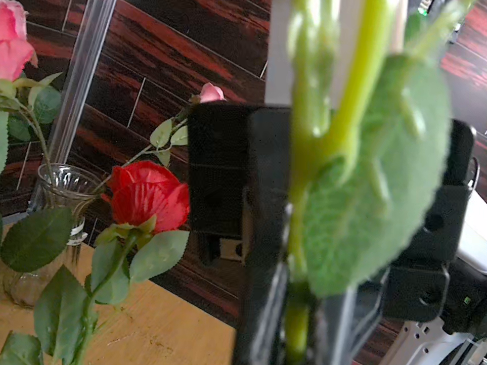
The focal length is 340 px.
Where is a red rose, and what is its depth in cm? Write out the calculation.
Position in the image: (147, 189)
Endpoints: (142, 223), (156, 164)
Size in pixels = √((156 − 142)² + (223 − 164)²) = 61 px
True size ≈ 5.0 cm
Depth = focal length × true size / size in pixels = 340 × 5.0 / 61 = 27.9 cm
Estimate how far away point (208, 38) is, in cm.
70.2
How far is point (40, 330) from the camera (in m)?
0.25
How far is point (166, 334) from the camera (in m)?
0.65
